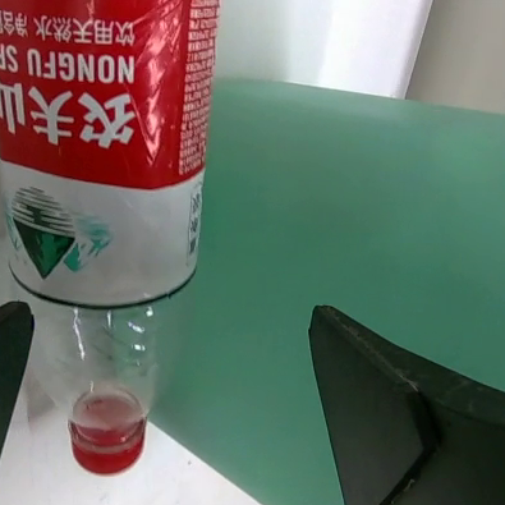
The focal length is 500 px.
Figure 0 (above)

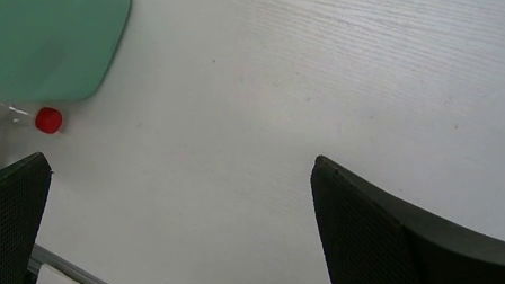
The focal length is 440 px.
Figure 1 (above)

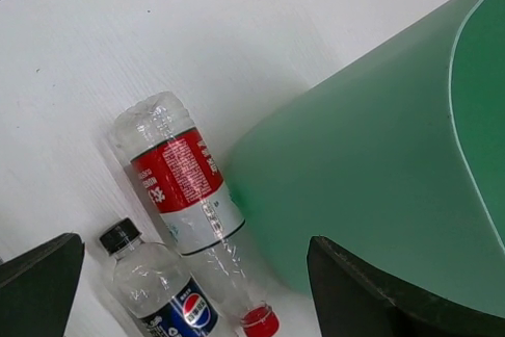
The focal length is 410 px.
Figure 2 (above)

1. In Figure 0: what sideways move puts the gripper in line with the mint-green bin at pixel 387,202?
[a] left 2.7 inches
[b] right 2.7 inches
[b] right 2.7 inches
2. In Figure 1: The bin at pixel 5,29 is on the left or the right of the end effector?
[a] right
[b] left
[b] left
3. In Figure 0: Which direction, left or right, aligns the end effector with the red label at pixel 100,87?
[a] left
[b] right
[a] left
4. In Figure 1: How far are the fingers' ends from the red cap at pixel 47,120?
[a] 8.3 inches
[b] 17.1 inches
[b] 17.1 inches
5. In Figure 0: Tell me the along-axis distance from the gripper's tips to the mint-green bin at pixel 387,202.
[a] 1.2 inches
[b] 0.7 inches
[a] 1.2 inches
